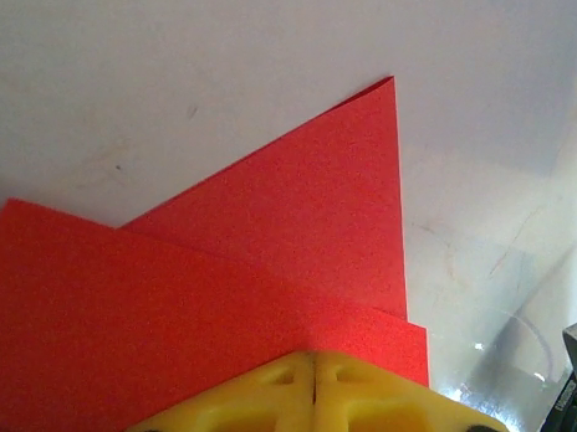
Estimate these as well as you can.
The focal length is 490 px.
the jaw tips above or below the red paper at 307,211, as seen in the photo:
below
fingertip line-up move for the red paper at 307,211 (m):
left 0.001, up 0.034
